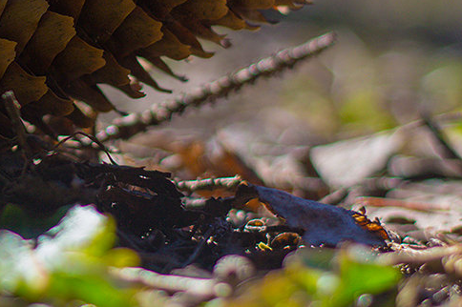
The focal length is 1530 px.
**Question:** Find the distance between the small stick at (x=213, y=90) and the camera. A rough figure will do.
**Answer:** 27 centimeters.

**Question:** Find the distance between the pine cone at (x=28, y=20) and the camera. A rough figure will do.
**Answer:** 24 centimeters.

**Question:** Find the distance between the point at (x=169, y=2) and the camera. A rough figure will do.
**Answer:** 25 centimeters.

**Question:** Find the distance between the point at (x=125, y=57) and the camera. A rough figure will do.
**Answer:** 25 centimeters.

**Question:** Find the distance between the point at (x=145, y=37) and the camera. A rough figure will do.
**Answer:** 24 centimeters.

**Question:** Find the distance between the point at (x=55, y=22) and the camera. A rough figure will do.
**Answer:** 24 centimeters.

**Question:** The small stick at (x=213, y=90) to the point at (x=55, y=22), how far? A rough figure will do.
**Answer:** 4 centimeters.

